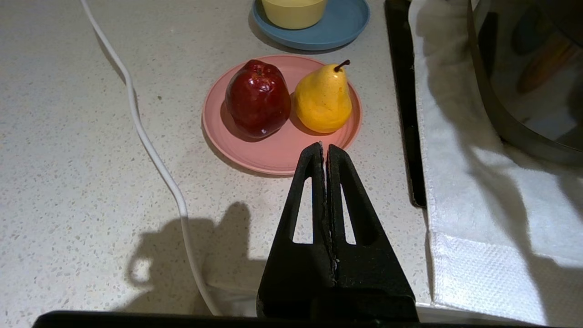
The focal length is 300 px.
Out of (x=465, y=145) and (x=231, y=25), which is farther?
(x=231, y=25)

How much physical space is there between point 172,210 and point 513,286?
338mm

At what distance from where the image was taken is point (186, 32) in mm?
468

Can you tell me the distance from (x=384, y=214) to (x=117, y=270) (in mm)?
267

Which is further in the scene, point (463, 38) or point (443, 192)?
point (463, 38)

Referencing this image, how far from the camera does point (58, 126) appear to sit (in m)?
0.364

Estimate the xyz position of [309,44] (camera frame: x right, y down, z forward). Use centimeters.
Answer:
(2.6, -18.0, 43.0)

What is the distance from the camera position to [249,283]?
271 mm

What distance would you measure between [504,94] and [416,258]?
20.8 centimetres

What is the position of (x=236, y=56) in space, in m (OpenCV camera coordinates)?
(-0.083, -0.166, 0.439)

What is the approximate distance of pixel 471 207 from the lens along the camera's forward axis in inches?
12.40

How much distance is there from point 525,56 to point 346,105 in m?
0.182

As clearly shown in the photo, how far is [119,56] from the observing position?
434 millimetres

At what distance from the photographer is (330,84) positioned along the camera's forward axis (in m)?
0.324

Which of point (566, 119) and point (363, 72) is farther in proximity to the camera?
point (363, 72)

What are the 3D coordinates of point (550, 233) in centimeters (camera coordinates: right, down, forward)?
(26.5, 6.7, 30.0)

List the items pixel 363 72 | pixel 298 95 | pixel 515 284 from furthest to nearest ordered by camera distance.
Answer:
pixel 363 72 > pixel 298 95 > pixel 515 284

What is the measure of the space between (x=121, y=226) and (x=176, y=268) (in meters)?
0.076

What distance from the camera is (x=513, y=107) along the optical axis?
32.0 centimetres

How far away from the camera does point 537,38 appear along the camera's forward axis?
10.85 inches

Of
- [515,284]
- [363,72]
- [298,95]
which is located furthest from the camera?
[363,72]

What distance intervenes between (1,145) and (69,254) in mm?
182

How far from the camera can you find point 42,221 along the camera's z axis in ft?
0.981
